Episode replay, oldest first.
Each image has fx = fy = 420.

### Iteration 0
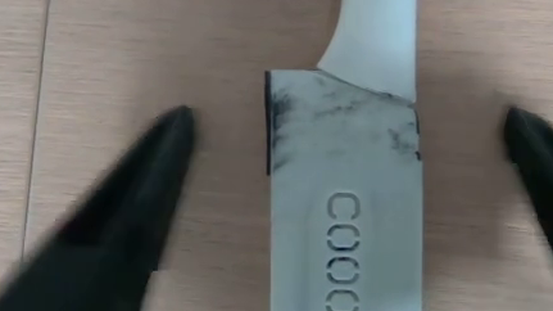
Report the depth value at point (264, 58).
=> 5.1 inches.
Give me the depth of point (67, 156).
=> 5.3 inches.
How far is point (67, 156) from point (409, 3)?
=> 4.5 inches.

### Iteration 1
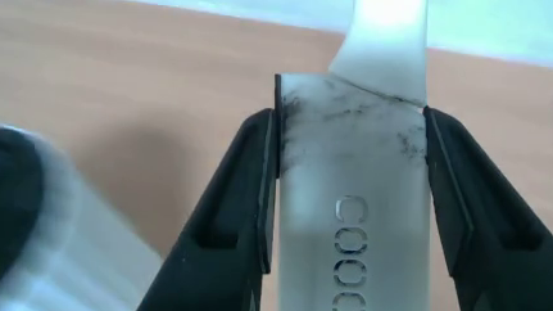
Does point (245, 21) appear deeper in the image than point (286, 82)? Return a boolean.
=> True

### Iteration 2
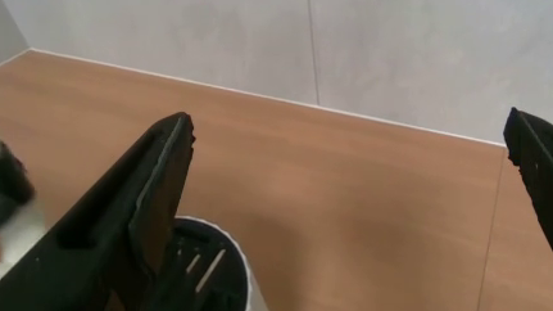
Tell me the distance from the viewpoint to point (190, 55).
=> 30.8 inches.
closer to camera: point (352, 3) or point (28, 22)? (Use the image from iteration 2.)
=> Point (352, 3).

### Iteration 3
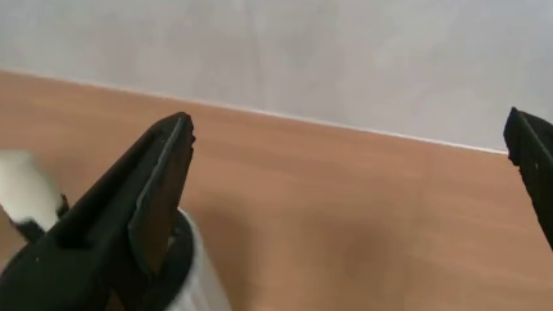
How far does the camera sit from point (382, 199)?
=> 24.0 inches.
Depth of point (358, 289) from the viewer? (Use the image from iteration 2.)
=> 19.0 inches.
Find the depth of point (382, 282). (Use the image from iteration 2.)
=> 19.1 inches.
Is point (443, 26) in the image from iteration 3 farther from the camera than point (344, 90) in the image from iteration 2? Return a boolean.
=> False
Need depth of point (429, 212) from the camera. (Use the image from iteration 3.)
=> 22.8 inches.
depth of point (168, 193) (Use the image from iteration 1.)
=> 18.8 inches.
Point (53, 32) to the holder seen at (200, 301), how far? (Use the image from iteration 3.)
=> 28.8 inches.
